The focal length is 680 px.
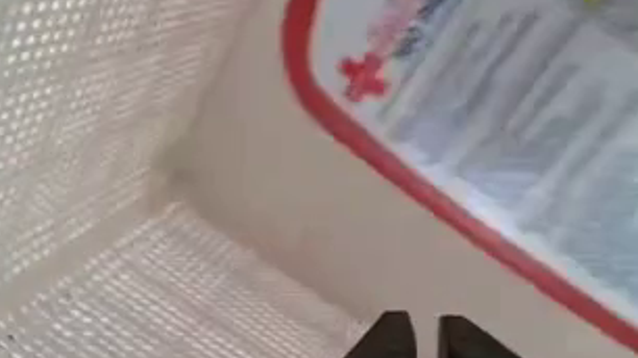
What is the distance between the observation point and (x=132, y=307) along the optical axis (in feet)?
0.75

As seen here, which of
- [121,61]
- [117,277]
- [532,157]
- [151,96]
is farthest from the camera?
[117,277]

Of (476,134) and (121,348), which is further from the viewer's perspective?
(121,348)

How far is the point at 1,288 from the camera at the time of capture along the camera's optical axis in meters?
0.19

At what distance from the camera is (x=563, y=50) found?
0.448ft

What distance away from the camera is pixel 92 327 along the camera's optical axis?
0.21 m

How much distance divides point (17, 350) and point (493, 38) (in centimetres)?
15.6

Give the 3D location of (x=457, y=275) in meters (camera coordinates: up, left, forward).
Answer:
(-0.036, -0.052, 0.247)

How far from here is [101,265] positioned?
0.765 feet

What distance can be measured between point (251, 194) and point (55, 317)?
0.274 feet

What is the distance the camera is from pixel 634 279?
0.15m

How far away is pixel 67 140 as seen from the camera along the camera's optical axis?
0.18 metres

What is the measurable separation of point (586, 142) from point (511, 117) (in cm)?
1.7

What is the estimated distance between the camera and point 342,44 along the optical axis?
0.491 ft

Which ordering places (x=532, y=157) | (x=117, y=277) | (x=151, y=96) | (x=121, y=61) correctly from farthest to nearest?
(x=117, y=277) > (x=151, y=96) > (x=121, y=61) > (x=532, y=157)

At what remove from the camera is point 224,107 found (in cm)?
25.0

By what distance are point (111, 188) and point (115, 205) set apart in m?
0.01

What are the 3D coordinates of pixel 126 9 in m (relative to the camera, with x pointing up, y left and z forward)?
(0.039, 0.044, 0.164)

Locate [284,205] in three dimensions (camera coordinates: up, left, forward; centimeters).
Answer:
(-1.0, 1.3, 25.9)

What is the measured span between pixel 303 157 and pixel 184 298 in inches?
2.60

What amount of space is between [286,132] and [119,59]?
0.08 metres

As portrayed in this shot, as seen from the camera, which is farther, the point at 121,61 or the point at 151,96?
the point at 151,96

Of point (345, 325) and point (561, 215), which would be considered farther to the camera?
point (345, 325)
